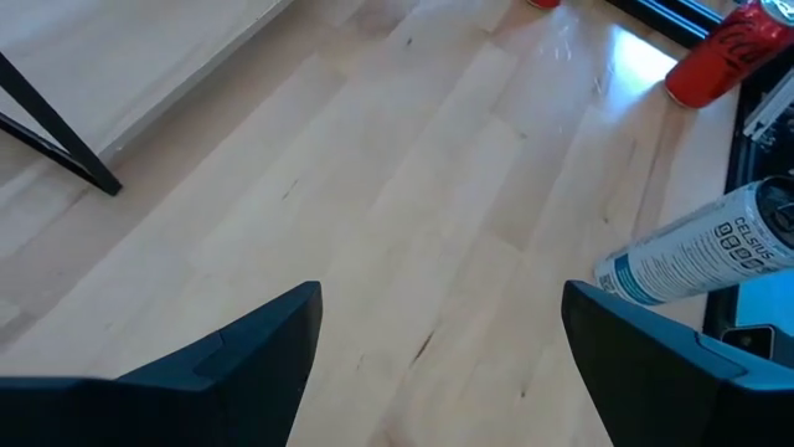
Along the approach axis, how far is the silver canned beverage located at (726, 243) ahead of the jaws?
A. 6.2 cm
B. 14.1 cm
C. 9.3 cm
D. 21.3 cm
B. 14.1 cm
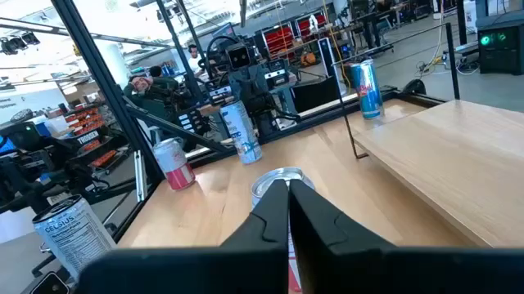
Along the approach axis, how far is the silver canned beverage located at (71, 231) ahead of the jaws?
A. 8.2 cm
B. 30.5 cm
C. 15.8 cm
C. 15.8 cm
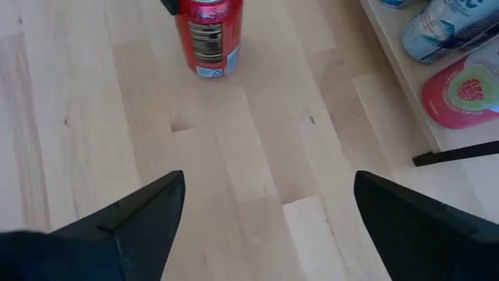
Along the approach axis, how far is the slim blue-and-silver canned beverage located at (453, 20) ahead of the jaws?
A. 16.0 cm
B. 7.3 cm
A. 16.0 cm
